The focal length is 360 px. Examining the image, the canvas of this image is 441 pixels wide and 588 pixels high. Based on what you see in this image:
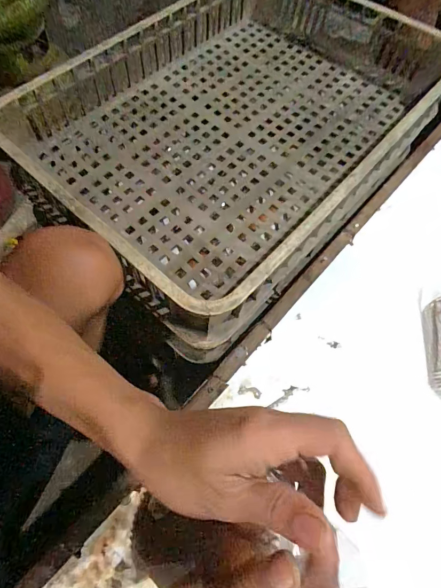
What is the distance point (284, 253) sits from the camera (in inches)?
14.81

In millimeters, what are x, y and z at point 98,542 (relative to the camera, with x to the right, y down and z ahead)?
(-130, 263, 375)

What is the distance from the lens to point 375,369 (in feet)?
1.61

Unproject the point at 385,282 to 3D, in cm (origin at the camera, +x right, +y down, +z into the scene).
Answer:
(24.2, -1.7, 54.9)

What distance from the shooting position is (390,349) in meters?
0.50

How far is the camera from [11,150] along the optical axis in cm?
42.5

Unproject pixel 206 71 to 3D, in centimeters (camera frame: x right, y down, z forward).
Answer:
(-2.8, -40.7, 65.5)

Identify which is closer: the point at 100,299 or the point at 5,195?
the point at 100,299

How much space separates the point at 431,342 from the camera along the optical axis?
0.51 metres

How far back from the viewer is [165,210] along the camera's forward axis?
0.50m

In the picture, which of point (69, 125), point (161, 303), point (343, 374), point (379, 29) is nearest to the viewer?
point (161, 303)

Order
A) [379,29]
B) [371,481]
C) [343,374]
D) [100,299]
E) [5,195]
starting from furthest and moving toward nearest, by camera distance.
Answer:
1. [5,195]
2. [379,29]
3. [343,374]
4. [100,299]
5. [371,481]

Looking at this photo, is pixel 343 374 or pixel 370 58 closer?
pixel 343 374

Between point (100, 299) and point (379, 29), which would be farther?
point (379, 29)

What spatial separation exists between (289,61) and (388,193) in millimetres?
313

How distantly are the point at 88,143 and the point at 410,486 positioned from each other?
65.6 centimetres

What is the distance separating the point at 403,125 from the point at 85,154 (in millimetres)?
449

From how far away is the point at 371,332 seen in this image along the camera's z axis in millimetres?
513

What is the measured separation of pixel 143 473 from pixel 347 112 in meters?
0.64

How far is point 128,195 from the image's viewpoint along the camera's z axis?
51.5cm

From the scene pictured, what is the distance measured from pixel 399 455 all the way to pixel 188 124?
0.57m

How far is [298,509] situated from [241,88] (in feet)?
2.18

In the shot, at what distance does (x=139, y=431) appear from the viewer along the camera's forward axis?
218 mm
